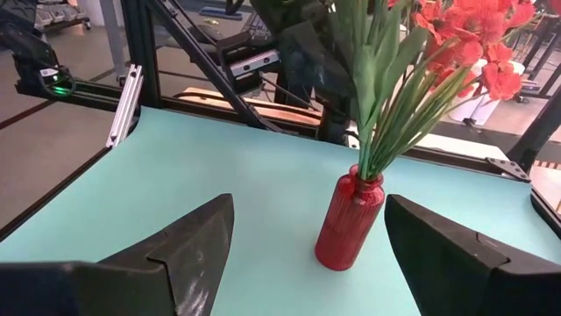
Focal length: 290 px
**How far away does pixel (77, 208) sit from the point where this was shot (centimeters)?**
36.1

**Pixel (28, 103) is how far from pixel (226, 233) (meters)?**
2.732

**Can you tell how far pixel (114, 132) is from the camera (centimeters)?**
48.3

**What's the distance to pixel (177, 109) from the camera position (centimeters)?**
60.8

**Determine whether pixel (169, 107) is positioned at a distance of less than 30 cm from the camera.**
no

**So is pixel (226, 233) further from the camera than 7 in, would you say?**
no

